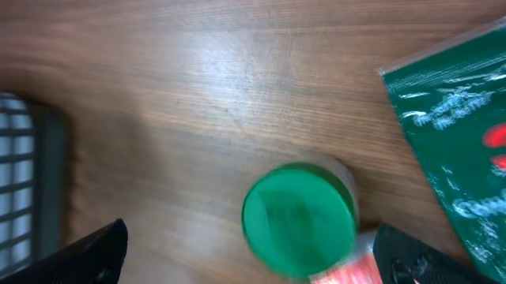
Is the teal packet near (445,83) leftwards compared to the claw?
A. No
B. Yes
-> A
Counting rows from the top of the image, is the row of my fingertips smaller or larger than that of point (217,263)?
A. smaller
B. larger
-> A
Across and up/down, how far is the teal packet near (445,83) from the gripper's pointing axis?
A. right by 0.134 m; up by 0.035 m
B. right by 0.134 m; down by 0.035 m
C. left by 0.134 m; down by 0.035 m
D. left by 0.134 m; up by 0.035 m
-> A
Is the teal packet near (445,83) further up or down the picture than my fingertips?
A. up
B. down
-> A
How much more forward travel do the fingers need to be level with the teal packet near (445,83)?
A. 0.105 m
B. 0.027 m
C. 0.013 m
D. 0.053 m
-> A
